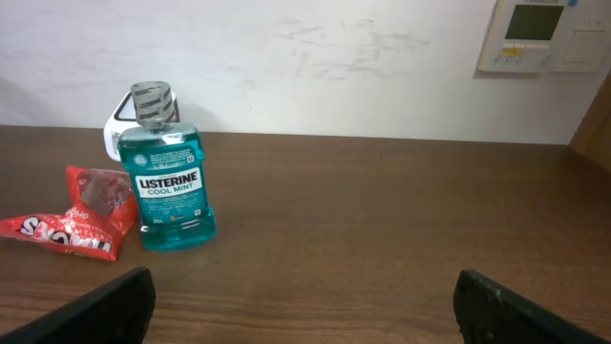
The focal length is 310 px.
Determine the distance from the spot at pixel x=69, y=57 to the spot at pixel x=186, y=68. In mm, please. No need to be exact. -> Around 214 mm, point to point.
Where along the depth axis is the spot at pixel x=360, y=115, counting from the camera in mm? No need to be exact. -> Maybe 615 mm.
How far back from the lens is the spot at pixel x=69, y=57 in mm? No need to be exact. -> I'd estimate 562 mm.
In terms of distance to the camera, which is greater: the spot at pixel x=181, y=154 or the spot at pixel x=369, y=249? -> The spot at pixel x=369, y=249 is deeper.
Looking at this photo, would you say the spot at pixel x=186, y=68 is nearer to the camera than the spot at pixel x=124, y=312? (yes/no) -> No.
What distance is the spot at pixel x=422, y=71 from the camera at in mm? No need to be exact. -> Its depth is about 571 mm.
